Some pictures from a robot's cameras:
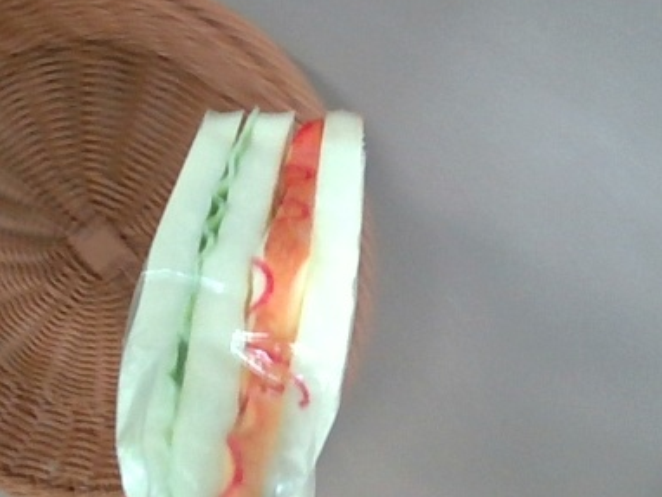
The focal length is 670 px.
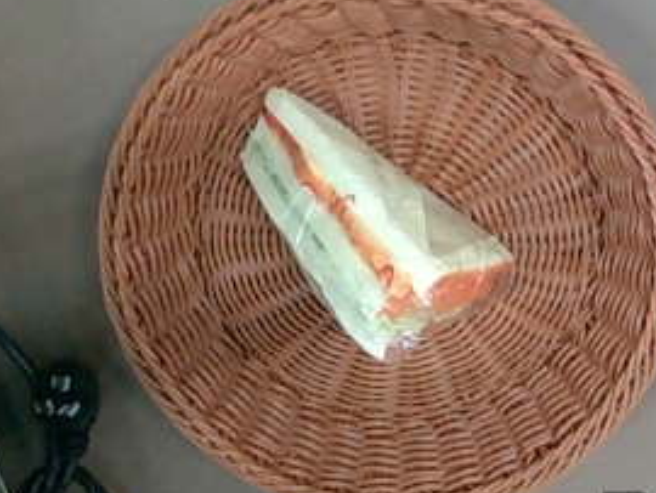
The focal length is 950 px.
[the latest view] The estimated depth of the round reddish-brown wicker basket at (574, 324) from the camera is 488 mm.
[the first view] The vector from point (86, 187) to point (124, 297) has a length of 65 mm.
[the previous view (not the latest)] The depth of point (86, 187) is 362 mm.
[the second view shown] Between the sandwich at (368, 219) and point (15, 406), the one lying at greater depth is point (15, 406).
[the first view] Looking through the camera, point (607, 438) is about 396 mm away.
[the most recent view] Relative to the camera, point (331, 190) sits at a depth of 448 mm.
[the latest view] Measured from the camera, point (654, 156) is 432 mm away.
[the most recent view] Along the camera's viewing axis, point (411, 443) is 509 mm out.
